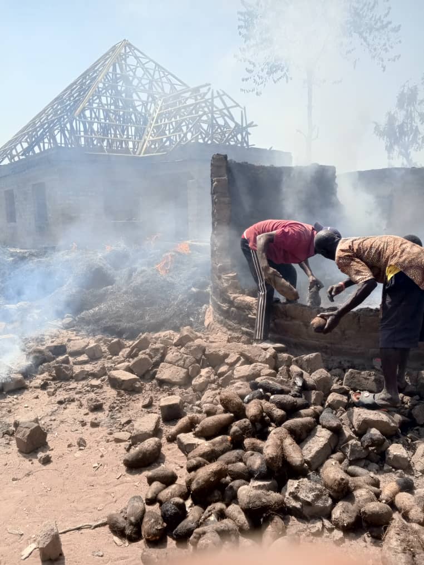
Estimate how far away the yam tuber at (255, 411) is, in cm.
351.8
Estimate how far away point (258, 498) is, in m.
2.68
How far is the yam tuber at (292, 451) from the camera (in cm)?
301.8
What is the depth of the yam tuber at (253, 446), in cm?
328.9
